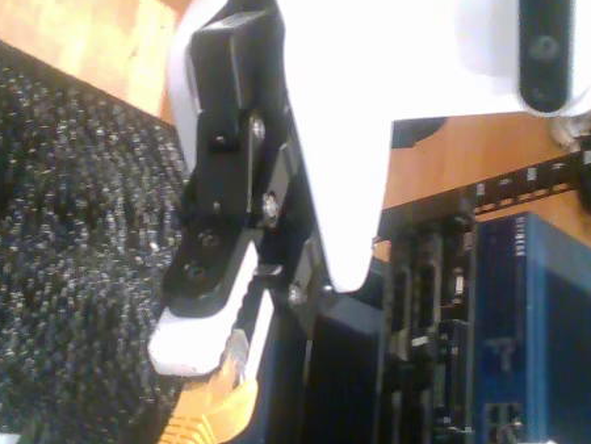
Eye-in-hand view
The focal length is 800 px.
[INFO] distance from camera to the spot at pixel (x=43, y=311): 553 mm
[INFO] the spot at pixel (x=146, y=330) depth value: 609 mm
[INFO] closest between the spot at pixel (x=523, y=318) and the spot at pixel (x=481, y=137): the spot at pixel (x=523, y=318)
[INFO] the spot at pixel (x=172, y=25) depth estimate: 818 mm
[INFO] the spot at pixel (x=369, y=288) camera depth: 789 mm
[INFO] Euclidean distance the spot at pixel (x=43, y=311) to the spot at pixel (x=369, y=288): 343 mm
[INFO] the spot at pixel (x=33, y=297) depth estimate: 549 mm
